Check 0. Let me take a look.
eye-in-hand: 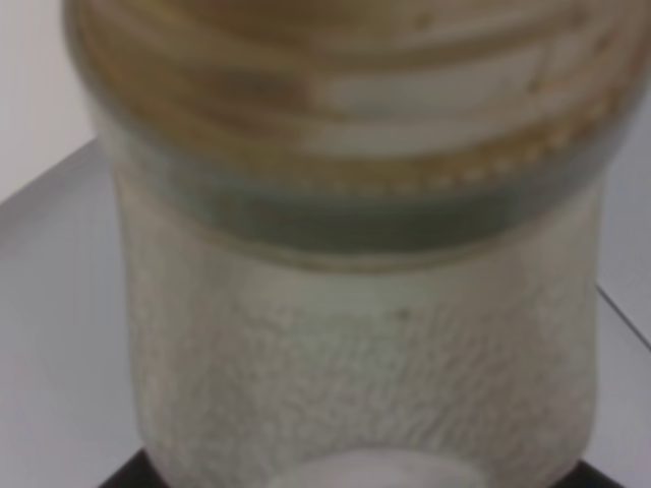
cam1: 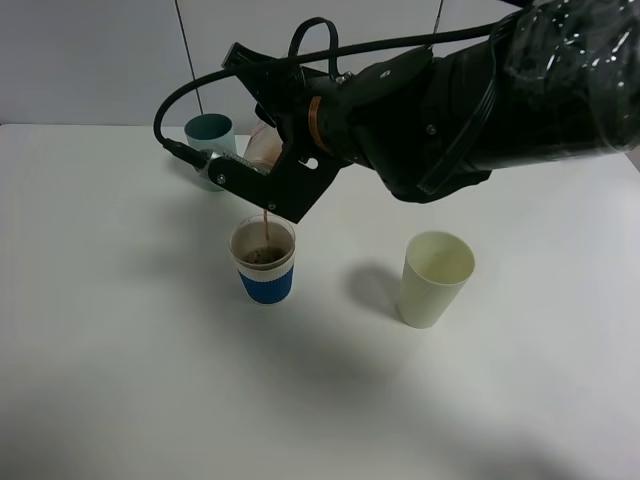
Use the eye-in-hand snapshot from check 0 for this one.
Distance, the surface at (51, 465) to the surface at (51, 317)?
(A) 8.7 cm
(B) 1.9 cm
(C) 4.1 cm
A
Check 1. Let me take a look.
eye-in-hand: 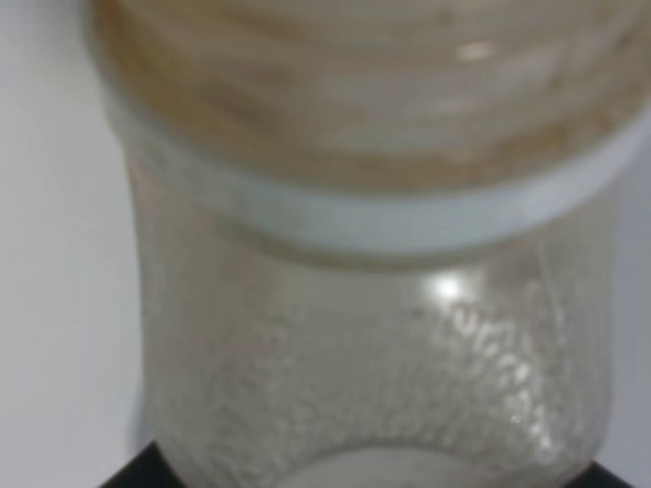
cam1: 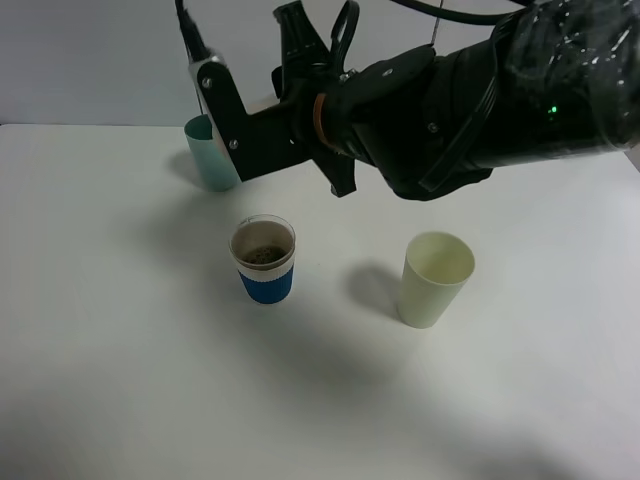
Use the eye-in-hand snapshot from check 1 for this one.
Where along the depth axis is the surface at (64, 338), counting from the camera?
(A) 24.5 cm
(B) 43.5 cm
A
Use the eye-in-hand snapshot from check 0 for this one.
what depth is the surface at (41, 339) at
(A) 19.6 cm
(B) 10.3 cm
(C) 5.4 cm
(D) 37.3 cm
D
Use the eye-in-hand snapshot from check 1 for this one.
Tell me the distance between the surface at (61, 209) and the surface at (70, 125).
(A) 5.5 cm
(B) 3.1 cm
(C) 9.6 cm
B
